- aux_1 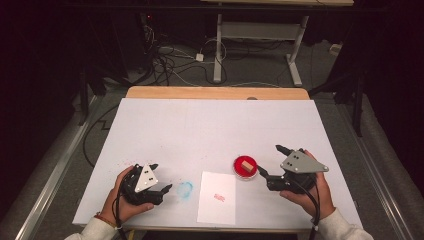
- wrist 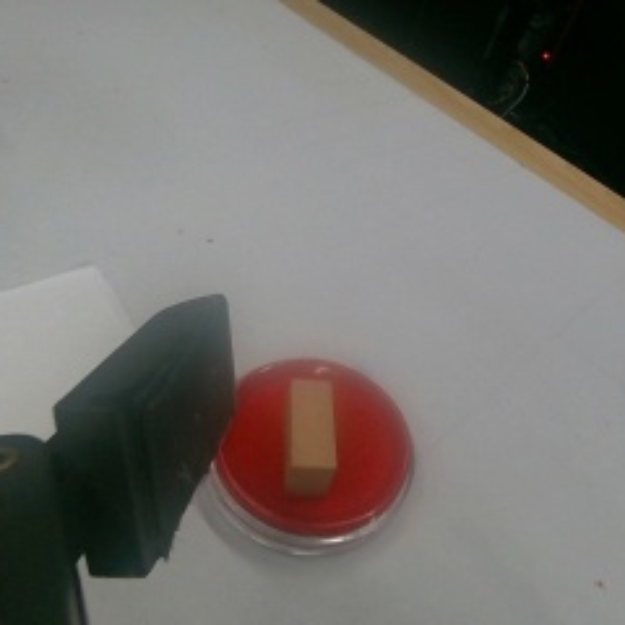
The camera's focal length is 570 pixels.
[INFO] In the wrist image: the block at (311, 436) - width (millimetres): 15
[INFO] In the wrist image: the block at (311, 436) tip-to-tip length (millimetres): 40
